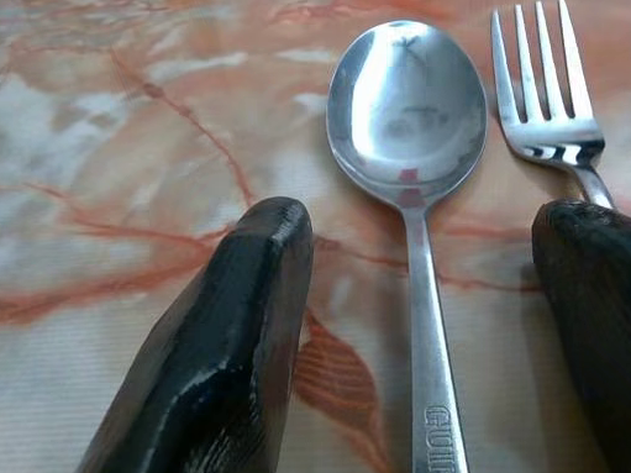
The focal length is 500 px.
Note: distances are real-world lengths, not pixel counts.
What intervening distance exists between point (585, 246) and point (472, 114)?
1.96 inches

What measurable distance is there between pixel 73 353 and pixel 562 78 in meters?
0.139

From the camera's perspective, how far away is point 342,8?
184 mm

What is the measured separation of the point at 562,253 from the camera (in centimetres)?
8.8

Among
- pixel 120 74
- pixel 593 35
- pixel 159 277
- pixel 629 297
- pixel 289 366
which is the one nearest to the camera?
pixel 629 297

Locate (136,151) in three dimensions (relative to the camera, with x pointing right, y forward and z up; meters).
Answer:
(-0.052, 0.148, 0.025)

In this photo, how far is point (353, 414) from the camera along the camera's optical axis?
0.281 feet

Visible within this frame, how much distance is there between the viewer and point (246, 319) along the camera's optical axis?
0.219 feet

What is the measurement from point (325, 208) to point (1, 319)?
0.254 ft

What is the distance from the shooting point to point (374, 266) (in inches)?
4.18

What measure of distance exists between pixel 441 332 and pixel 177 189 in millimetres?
79

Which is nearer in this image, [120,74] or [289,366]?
[289,366]

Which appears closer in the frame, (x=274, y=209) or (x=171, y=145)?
(x=274, y=209)

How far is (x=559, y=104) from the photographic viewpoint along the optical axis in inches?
4.86

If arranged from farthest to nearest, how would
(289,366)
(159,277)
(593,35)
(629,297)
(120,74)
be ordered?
(120,74) > (593,35) > (159,277) > (289,366) > (629,297)

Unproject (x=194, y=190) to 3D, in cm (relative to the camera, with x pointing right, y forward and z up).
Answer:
(-3.2, 13.2, 1.2)

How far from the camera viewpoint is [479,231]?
0.351ft

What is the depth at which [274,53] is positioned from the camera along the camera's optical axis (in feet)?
0.560

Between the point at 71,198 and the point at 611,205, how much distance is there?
0.450 feet

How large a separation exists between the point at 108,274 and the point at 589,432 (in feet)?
0.340

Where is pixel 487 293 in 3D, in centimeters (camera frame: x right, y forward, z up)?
(3.4, 9.7, -1.1)

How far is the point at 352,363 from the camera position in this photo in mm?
92

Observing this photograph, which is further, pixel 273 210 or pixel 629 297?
pixel 273 210
